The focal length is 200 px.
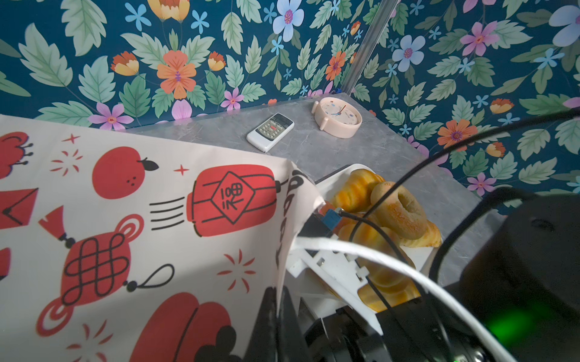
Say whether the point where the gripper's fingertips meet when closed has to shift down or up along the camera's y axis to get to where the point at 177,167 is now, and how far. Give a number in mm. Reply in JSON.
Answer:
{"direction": "up", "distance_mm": 64}

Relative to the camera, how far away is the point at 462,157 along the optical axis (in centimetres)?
58.6

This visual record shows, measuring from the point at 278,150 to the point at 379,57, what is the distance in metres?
0.51

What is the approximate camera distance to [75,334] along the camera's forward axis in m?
0.12

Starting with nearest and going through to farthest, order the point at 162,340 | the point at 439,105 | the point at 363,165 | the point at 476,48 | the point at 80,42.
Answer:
1. the point at 162,340
2. the point at 80,42
3. the point at 363,165
4. the point at 476,48
5. the point at 439,105

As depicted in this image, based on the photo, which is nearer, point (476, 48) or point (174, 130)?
point (174, 130)

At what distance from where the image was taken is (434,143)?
0.62m

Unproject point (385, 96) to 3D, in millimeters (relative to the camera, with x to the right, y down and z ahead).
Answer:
(365, -277, 684)

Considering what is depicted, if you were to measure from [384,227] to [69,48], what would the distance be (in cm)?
52.1

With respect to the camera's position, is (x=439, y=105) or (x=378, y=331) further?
(x=439, y=105)

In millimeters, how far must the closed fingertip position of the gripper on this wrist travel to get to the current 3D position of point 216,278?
54

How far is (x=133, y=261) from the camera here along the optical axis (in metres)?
0.14

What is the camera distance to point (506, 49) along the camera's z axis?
46.4 centimetres

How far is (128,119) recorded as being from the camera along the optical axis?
0.38m

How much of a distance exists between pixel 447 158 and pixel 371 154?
288 millimetres

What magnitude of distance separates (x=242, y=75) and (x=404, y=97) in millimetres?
520

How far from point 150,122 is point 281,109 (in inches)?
12.09

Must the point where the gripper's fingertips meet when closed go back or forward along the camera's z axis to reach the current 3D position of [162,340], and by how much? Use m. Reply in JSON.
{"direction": "forward", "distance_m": 0.020}

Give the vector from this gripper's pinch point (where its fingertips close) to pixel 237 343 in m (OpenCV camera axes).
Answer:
(-0.021, 0.030, 0.015)

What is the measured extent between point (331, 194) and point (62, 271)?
0.36 meters

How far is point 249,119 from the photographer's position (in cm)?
48.1

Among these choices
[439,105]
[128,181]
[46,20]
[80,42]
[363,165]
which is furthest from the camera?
[439,105]

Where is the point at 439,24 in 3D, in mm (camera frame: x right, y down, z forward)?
(427, -393, 532)

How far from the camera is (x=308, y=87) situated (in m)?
0.64

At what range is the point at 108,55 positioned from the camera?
0.31m

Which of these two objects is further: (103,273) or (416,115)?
(416,115)

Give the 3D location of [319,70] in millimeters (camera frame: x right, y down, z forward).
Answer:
(124, -325, 620)
